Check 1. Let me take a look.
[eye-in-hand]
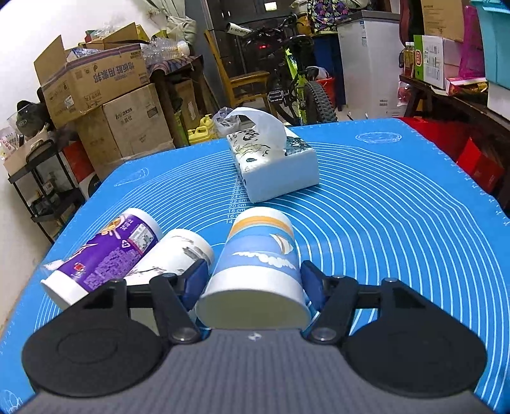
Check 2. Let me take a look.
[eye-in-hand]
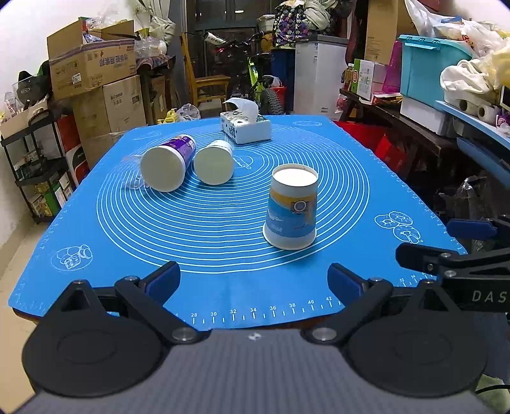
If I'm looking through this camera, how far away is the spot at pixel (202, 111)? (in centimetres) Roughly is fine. The spot at pixel (202, 111) lies at roughly 247 centimeters from the camera.
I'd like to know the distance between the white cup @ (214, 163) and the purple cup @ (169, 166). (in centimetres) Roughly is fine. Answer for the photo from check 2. From the white cup @ (214, 163) to the purple cup @ (169, 166) it is 7 centimeters.
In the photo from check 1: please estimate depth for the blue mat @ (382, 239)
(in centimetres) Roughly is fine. Measured from the camera, the blue mat @ (382, 239) is 20 centimeters away.
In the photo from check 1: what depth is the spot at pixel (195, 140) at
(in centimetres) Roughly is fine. The photo places the spot at pixel (195, 140) at a depth of 140 centimeters.
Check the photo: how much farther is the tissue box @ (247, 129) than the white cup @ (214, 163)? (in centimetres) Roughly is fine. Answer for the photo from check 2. Seen from the camera, the tissue box @ (247, 129) lies further off than the white cup @ (214, 163) by about 14 centimeters.
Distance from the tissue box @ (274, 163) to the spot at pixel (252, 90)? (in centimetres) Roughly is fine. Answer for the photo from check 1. Straight-line distance, the spot at pixel (252, 90) to the tissue box @ (274, 163): 237 centimeters.
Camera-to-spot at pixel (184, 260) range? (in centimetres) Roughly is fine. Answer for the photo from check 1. The estimated depth of the spot at pixel (184, 260) from the camera is 16 centimeters.
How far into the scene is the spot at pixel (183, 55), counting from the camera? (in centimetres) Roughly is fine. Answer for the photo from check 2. Relative to the camera, the spot at pixel (183, 55) sits at a depth of 178 centimeters.
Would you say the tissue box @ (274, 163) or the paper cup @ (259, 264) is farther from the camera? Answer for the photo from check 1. Of the tissue box @ (274, 163) and the paper cup @ (259, 264), the one farther from the camera is the tissue box.
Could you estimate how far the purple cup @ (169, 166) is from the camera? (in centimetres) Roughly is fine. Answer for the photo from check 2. The purple cup @ (169, 166) appears at a camera distance of 36 centimeters.
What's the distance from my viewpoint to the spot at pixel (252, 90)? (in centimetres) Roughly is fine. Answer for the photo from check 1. The spot at pixel (252, 90) has a depth from the camera of 231 centimeters.
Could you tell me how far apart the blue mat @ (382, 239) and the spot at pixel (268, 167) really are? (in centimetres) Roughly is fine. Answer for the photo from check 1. Measured point to point, the blue mat @ (382, 239) and the spot at pixel (268, 167) are 14 centimeters apart.
